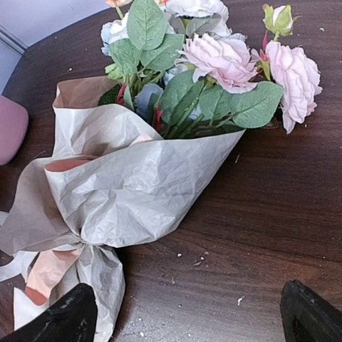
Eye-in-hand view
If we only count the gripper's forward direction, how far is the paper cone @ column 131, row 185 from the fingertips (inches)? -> 3.4 inches
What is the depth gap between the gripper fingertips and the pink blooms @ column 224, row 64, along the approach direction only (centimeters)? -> 12.1 centimeters
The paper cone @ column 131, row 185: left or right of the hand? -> left
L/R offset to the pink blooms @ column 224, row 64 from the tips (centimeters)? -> right 2.8 centimeters
